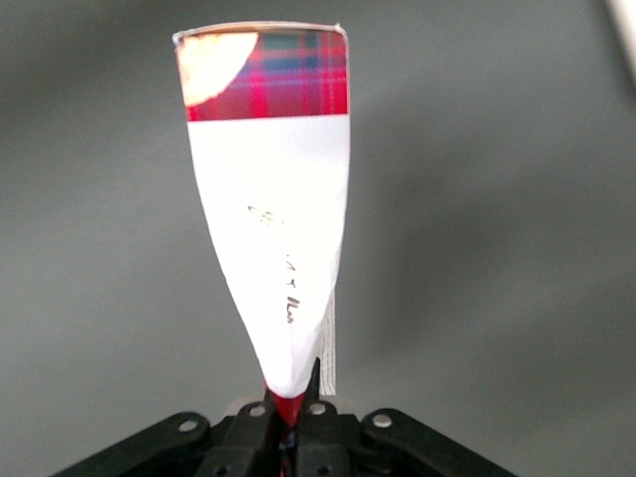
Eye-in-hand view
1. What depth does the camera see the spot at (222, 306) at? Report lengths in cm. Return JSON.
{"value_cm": 39.7}
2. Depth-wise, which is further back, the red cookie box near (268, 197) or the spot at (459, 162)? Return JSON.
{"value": "spot at (459, 162)"}
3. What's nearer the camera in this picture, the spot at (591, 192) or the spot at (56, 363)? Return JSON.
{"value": "spot at (591, 192)"}
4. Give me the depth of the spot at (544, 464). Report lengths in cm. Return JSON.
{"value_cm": 41.4}
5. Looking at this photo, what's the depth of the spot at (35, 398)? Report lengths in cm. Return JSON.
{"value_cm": 43.9}
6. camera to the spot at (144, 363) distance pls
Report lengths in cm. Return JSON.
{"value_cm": 41.9}
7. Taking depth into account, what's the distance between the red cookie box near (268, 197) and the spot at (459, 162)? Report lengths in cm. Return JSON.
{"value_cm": 27.7}
